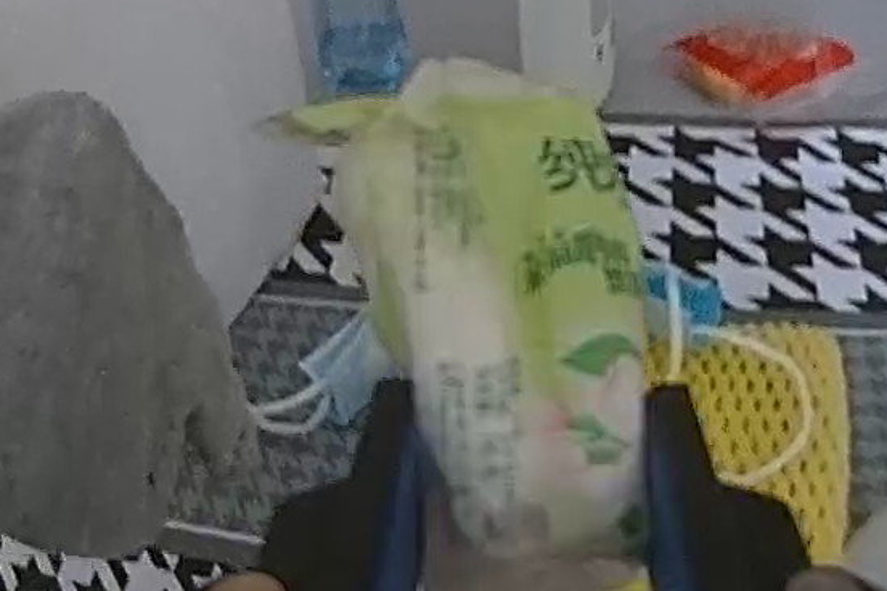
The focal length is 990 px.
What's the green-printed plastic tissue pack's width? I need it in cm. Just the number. 3.4
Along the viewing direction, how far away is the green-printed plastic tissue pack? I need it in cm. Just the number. 12.9
